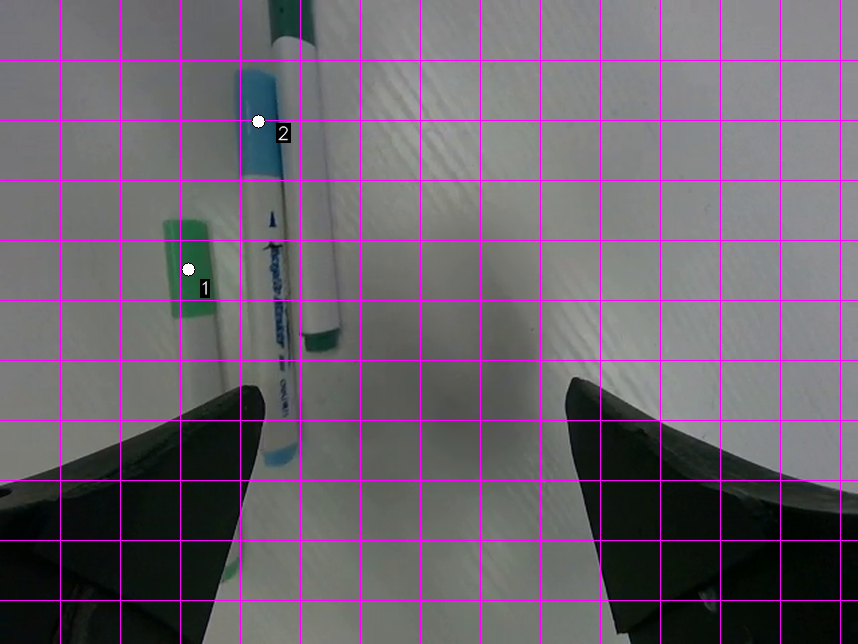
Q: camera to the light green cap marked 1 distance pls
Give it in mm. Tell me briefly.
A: About 165 mm.
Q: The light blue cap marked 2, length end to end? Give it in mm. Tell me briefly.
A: It comes to about 31 mm.
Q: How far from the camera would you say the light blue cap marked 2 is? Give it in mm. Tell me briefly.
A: Looks like 158 mm.
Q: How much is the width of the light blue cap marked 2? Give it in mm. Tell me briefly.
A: Probably around 12 mm.
